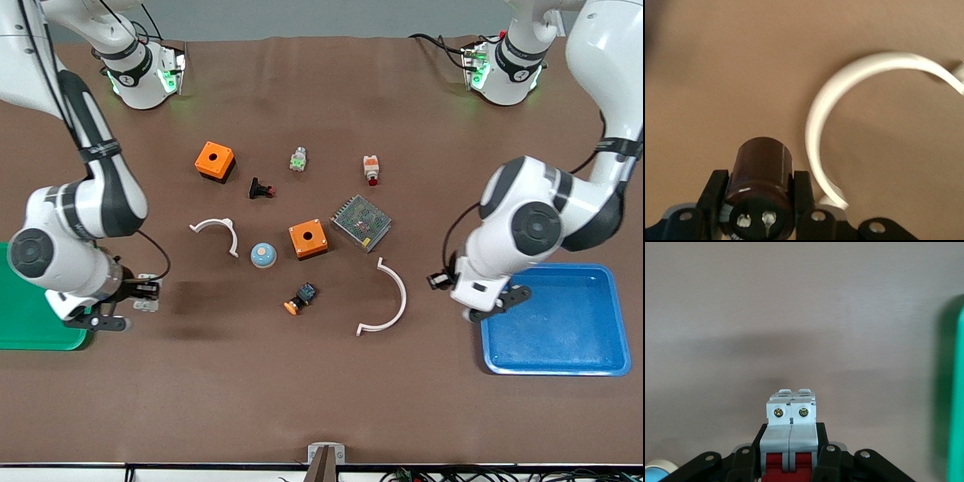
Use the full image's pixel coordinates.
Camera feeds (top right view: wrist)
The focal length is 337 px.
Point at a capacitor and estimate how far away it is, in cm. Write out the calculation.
Position in the image: (758, 193)
Edges: (725, 193), (793, 193)
Size in pixels = 793 - 725 = 68 px
Real size ≈ 2.8 cm
Depth = focal length × real size / size in pixels = 337 × 2.8 / 68 = 13.9 cm
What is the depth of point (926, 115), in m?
0.328
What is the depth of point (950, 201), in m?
0.353
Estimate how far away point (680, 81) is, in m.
0.311
